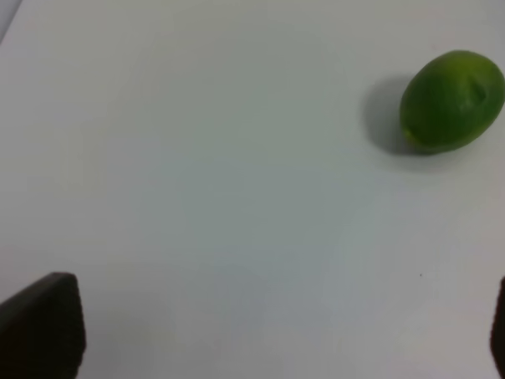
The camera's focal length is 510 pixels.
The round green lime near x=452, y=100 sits 0.279m from the gripper's fingertips.
